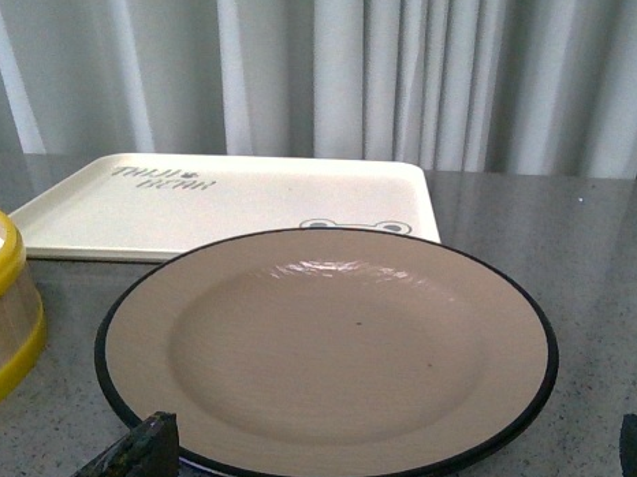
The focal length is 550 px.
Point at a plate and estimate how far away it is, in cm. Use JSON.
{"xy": [326, 358], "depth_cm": 30.0}
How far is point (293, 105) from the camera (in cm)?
67.3
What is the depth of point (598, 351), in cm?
34.0
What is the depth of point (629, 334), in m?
0.358
